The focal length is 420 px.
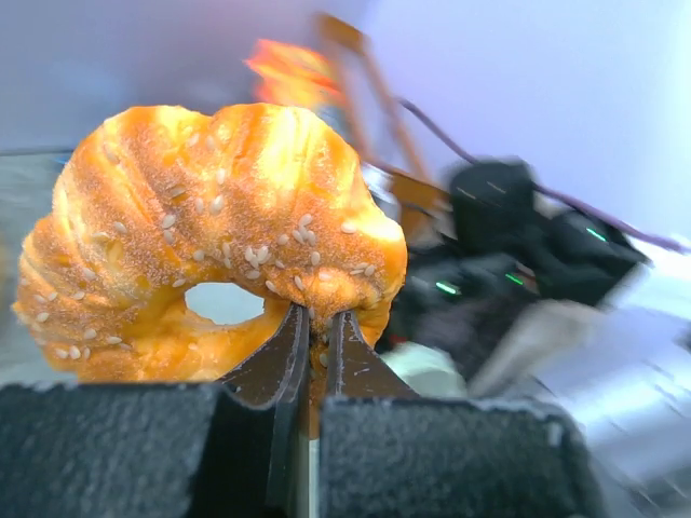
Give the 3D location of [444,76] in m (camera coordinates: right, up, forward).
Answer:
(0.191, 0.355, 0.802)

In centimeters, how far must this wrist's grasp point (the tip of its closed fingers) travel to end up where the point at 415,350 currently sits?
23.4

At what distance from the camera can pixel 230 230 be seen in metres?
0.120

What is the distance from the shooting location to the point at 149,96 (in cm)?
71.2

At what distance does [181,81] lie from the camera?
0.731m

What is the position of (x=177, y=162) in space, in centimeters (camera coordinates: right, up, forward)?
(-4.7, 2.8, 11.9)

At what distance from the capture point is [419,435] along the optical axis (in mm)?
32

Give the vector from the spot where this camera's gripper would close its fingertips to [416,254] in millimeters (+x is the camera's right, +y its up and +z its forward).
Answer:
(70, 24, 228)

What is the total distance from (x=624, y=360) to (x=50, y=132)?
40.75 inches

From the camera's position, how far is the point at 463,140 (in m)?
0.814

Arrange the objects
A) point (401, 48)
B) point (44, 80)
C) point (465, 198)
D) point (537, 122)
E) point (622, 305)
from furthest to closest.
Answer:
point (401, 48) > point (537, 122) > point (44, 80) > point (622, 305) > point (465, 198)

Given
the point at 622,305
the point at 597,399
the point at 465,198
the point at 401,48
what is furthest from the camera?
the point at 401,48

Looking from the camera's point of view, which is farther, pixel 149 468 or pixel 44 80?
pixel 44 80

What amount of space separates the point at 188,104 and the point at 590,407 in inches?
31.55

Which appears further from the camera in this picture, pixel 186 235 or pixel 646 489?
pixel 646 489

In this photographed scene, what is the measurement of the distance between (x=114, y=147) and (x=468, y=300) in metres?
0.306

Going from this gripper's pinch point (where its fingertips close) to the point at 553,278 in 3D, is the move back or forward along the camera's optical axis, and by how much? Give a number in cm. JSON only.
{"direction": "forward", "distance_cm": 18.2}

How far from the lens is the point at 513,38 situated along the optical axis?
2.337 ft

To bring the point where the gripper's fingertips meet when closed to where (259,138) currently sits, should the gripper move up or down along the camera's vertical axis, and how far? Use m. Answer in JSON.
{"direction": "up", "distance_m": 0.052}

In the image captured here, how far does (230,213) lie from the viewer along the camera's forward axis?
119 millimetres

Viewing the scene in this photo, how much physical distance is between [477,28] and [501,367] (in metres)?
0.600

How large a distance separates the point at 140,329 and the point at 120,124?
0.064 metres

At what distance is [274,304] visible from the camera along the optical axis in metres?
0.139

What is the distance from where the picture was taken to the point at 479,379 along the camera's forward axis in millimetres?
494

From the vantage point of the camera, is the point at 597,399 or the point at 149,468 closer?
the point at 149,468

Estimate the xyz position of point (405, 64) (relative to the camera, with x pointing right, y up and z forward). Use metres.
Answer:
(0.123, 0.397, 0.844)

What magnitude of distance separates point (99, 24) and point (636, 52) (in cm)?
76.6
